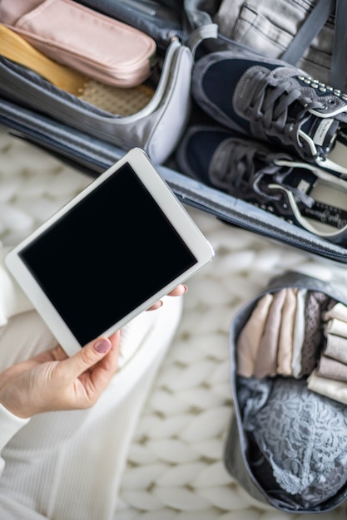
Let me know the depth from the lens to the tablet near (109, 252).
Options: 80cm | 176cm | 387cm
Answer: 80cm
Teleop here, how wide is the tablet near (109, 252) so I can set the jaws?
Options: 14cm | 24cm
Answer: 14cm
